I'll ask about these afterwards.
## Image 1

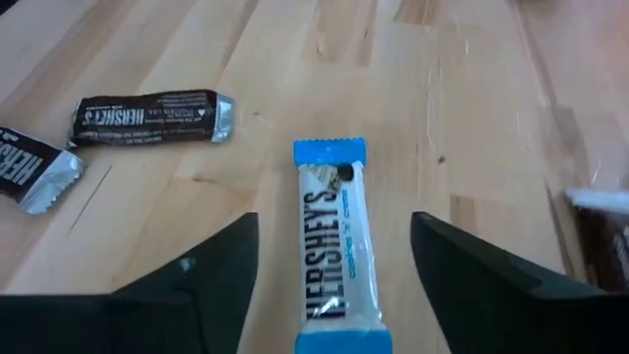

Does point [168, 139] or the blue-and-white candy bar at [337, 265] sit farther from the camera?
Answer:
Point [168, 139].
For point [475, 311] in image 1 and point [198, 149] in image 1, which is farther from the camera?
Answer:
Farther: point [198, 149] in image 1
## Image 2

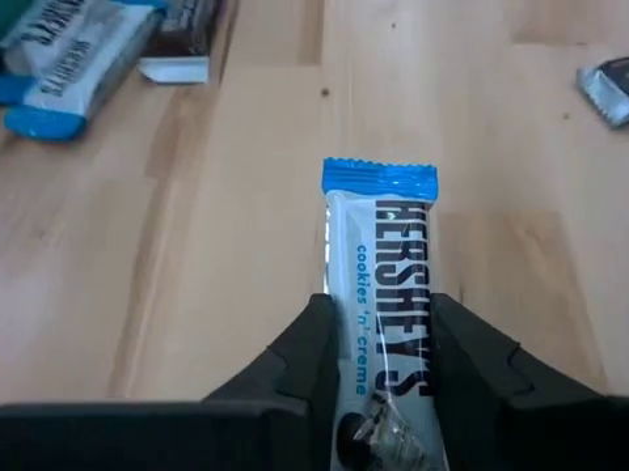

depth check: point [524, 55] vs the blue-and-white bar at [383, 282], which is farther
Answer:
That's point [524, 55].
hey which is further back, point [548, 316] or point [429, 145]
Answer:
Point [429, 145], it's more distant.
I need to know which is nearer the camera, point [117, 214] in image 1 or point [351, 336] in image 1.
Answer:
Point [351, 336] in image 1 is nearer.
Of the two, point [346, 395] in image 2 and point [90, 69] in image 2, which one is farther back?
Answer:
I'd go with point [90, 69] in image 2.
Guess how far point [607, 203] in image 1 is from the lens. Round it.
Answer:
I'd say 13 centimeters.
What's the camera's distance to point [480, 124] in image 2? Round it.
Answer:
The depth is 17 centimeters.
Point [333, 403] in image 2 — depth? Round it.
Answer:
Depth: 9 centimeters.
